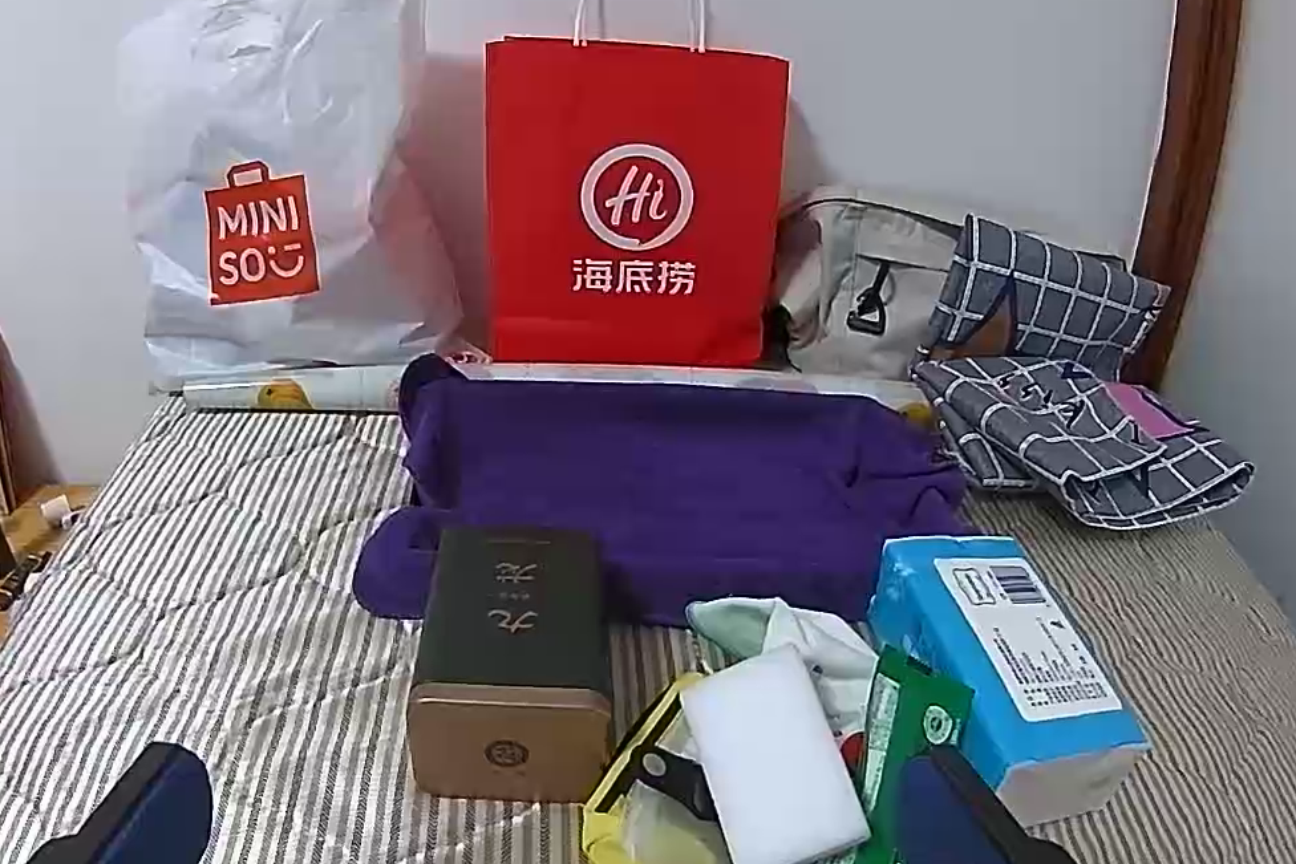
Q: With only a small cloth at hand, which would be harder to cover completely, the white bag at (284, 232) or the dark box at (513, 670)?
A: The white bag
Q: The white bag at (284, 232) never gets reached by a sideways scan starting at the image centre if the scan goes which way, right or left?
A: Right
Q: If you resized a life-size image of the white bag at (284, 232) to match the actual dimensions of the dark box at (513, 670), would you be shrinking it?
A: Yes
